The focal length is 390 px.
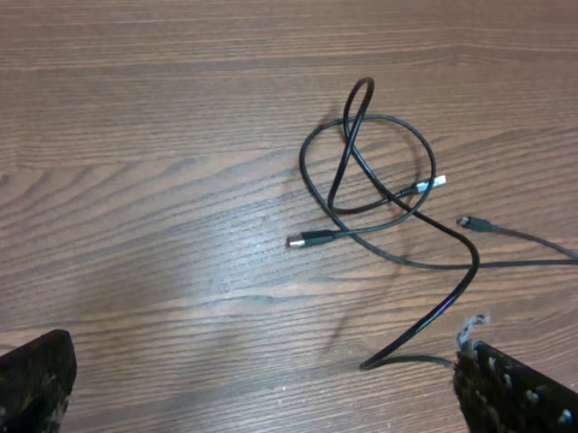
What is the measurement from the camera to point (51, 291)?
11.50 inches

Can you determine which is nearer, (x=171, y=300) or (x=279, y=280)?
(x=171, y=300)

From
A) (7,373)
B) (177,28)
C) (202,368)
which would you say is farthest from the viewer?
(177,28)

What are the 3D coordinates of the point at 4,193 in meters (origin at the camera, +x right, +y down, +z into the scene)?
(-0.225, -0.019, 0.297)

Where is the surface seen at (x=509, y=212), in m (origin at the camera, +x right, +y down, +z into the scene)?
(0.225, -0.004, 0.408)

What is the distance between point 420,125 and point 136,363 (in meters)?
0.342

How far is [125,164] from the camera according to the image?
0.324m

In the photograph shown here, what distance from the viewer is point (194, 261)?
323 millimetres

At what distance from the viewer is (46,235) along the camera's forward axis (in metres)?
0.299

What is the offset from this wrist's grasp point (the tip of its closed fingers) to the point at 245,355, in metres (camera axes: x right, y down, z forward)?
(-0.031, 0.080, 0.223)

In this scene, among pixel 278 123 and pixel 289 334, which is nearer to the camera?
pixel 289 334

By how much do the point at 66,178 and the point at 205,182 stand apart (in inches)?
4.41

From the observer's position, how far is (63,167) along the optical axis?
31.1 cm

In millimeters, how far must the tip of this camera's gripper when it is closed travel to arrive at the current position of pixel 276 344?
242

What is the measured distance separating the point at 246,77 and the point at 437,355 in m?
0.311

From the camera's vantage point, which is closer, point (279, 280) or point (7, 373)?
point (7, 373)

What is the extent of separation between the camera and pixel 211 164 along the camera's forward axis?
13.46 inches

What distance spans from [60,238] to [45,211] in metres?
0.026

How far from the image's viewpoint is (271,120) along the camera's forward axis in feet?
1.194

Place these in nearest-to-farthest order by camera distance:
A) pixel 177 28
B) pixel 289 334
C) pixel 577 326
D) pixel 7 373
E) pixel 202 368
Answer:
1. pixel 7 373
2. pixel 202 368
3. pixel 289 334
4. pixel 177 28
5. pixel 577 326

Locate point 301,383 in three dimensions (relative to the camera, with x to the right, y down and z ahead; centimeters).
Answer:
(1.0, 13.9, 32.5)

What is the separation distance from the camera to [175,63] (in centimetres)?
35.2

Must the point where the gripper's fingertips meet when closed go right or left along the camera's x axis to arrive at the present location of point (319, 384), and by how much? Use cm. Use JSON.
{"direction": "right", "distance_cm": 3.1}

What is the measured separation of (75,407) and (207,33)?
0.337 m

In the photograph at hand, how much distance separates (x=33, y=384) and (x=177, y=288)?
24.4cm

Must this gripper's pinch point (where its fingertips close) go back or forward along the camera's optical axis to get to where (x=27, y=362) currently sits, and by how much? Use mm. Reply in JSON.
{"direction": "back", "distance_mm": 20}

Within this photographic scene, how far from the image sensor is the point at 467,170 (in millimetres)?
406
